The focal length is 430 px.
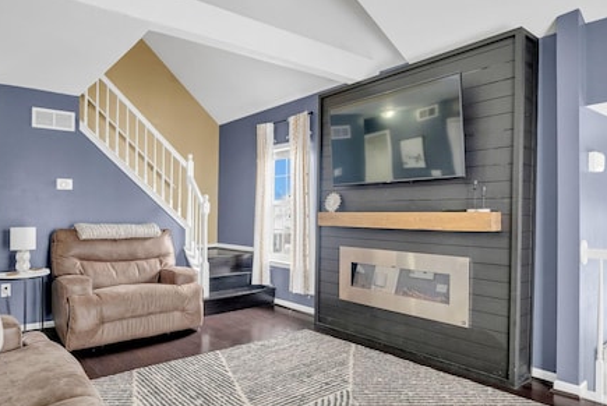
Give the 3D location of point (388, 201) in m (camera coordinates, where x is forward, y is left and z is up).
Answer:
(3.95, -0.74, 0.01)

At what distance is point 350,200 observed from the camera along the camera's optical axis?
4.27m

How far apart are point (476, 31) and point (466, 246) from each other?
1629 millimetres

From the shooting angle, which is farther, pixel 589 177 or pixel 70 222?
pixel 70 222

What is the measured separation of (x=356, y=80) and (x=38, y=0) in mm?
2800

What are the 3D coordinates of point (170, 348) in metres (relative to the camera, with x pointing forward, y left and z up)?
(3.55, 1.14, -1.24)

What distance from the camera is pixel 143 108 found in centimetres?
590

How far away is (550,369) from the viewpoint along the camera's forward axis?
10.6ft

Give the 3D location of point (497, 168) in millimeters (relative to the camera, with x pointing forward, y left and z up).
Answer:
(3256, -1358, 249)

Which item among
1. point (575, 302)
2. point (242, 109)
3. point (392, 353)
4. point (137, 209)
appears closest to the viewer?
point (575, 302)

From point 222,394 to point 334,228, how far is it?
6.96 feet

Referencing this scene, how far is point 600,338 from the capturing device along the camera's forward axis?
3.02 meters

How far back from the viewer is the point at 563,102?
3143 mm

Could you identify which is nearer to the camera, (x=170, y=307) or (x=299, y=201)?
(x=170, y=307)

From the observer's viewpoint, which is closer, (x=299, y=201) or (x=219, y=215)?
(x=299, y=201)

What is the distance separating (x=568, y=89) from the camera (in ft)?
10.2

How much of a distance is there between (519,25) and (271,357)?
10.0 feet

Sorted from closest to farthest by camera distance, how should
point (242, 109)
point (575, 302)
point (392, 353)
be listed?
point (575, 302) < point (392, 353) < point (242, 109)

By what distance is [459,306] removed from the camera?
3385 millimetres

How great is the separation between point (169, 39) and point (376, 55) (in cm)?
296

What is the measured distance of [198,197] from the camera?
493 centimetres

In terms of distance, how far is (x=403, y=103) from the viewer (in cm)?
367

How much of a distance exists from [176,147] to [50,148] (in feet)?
7.29
